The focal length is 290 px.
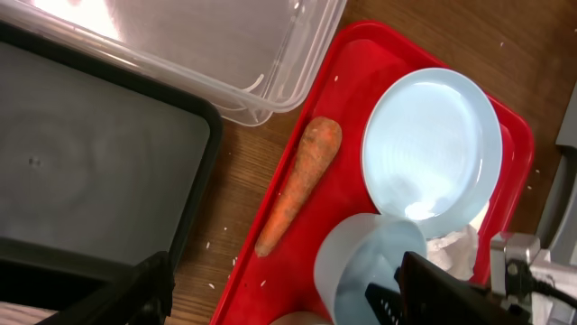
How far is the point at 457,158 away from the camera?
0.346 meters

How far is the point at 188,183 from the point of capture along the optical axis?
269 mm

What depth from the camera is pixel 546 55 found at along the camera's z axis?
15.05 inches

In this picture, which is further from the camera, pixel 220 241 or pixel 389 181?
pixel 389 181

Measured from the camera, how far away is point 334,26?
7.57 inches

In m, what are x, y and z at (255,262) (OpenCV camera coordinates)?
(-0.033, 0.098, 0.291)

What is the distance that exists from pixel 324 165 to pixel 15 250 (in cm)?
26.7

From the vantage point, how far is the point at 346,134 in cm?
31.0

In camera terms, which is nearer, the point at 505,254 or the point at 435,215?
the point at 505,254

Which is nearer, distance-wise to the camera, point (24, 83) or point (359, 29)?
point (24, 83)

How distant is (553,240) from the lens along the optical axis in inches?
14.24

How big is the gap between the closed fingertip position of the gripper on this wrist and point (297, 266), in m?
0.220

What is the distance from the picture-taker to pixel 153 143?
0.850 ft

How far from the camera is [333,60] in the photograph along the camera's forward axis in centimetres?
29.8

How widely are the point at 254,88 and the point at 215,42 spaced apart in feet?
0.176

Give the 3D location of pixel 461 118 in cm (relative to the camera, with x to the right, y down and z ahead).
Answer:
(20.4, -5.3, 34.4)

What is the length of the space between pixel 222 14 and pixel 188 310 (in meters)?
0.279

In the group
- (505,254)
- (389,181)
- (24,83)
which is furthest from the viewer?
(389,181)

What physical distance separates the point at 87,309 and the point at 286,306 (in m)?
0.272

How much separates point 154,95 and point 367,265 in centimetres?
25.1

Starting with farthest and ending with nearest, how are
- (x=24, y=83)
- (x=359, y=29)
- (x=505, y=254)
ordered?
(x=359, y=29) → (x=24, y=83) → (x=505, y=254)

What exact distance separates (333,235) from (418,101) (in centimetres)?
17.6

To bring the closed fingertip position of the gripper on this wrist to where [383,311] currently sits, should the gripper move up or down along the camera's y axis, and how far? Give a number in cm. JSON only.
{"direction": "down", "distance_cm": 9.1}

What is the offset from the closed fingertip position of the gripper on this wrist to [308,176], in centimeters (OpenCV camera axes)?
(1.9, -2.2, 17.5)

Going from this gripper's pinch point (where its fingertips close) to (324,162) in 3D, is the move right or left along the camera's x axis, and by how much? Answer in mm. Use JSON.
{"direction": "right", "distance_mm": 34}

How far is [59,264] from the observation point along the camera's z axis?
244 mm

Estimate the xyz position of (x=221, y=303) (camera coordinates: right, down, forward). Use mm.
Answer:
(-64, 132, 275)
